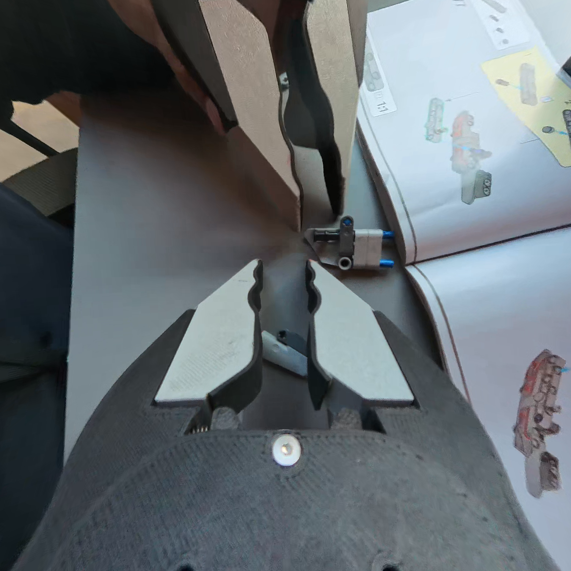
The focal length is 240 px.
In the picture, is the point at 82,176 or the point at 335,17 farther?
the point at 82,176

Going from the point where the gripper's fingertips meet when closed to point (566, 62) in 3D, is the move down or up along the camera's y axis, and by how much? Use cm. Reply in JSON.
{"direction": "up", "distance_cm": 12.2}

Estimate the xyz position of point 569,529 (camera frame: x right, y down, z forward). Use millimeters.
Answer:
(131, 113, 111)

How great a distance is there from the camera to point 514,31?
0.160 meters

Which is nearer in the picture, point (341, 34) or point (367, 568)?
point (367, 568)

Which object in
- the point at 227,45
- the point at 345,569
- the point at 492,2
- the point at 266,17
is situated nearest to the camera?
the point at 345,569

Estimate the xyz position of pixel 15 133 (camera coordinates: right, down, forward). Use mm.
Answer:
(-669, -377, 592)

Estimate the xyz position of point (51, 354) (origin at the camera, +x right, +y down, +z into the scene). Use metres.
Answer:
(-0.192, 0.057, 0.197)

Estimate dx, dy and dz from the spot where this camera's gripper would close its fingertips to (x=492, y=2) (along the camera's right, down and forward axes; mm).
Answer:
(145, -184, 15)

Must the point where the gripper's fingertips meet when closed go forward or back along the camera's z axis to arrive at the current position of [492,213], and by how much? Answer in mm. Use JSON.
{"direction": "back", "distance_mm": 23}

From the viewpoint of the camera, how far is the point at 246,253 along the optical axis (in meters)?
0.165

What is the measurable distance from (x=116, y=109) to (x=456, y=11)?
277 millimetres

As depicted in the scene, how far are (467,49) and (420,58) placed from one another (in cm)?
3.0

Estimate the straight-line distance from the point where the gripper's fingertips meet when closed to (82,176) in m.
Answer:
0.196

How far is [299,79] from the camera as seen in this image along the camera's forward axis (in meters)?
0.123

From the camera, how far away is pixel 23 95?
7.98 inches

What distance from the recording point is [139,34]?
0.135 metres

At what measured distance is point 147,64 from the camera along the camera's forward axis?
191mm

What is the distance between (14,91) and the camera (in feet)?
0.644

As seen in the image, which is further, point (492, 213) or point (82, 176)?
point (82, 176)

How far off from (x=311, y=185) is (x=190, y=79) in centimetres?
8.8

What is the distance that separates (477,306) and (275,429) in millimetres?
128

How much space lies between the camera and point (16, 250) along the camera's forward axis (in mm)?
198

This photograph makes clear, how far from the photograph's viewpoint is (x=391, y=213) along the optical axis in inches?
5.68

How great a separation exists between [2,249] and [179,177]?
0.504 feet

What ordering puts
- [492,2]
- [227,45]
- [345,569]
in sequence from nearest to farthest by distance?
[345,569]
[227,45]
[492,2]

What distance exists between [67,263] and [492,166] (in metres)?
0.343
